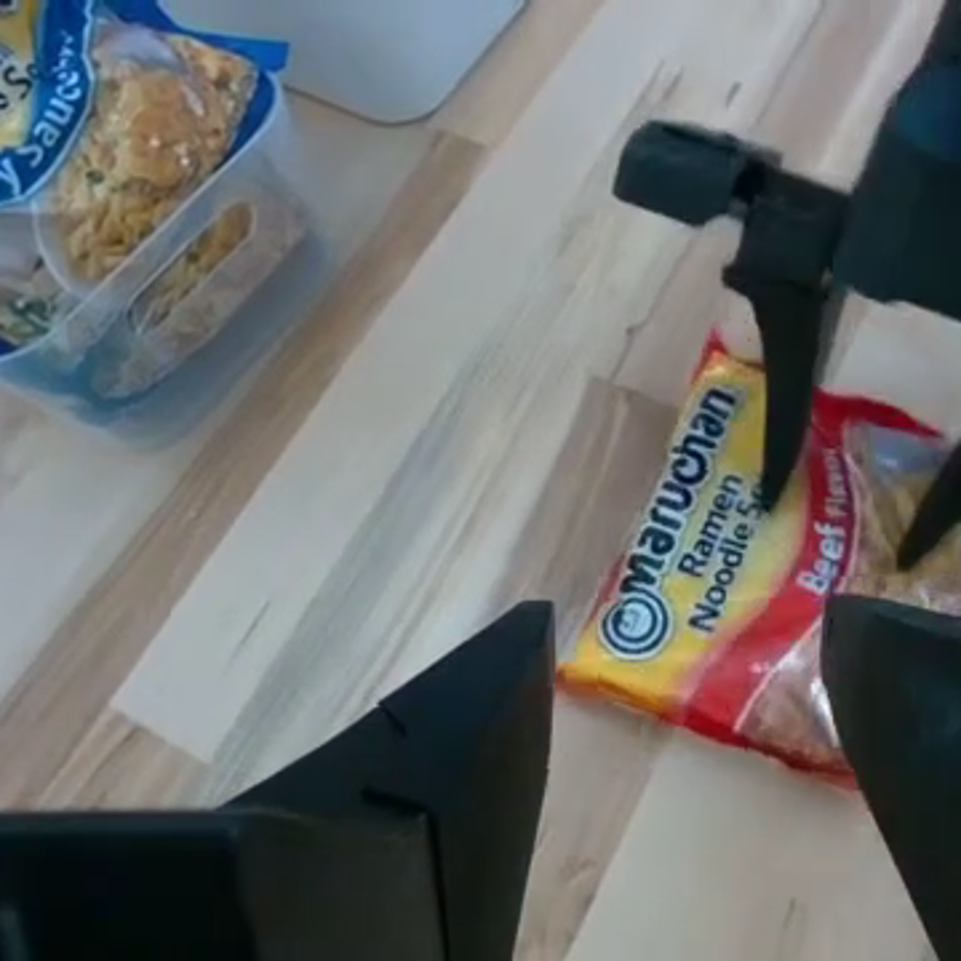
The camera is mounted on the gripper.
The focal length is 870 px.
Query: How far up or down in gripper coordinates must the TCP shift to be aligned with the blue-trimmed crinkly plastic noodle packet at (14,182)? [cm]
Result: 5.4 centimetres up
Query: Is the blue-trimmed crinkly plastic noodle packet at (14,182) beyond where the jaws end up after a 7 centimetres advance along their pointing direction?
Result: yes
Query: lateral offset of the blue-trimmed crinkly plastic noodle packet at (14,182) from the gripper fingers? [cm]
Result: 17.6 centimetres left
